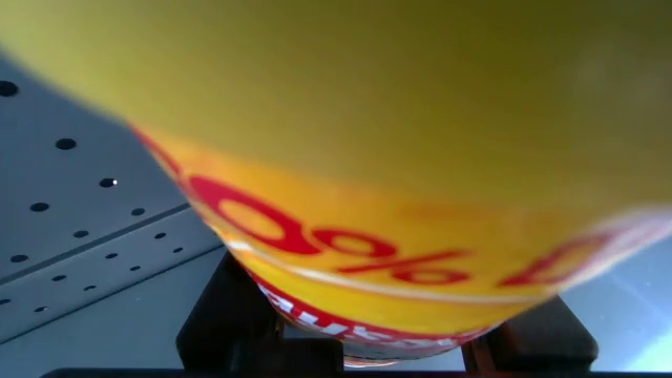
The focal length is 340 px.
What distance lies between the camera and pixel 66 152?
11.3 centimetres

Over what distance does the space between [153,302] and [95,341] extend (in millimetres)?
32

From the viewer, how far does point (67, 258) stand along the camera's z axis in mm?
153

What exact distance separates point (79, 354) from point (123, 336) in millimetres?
22

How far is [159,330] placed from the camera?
0.186 metres

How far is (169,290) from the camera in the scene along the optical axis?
0.645 ft

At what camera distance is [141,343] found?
7.16 inches

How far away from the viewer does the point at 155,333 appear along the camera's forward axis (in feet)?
0.606

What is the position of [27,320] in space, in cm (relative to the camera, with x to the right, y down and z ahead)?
(-15.5, 6.5, 17.5)

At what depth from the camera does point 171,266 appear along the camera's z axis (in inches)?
7.94

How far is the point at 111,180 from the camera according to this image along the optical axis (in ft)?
0.431

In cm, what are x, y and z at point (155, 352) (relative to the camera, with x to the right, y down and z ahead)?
(-9.3, 8.4, 18.0)

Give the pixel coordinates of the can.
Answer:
(368,158)
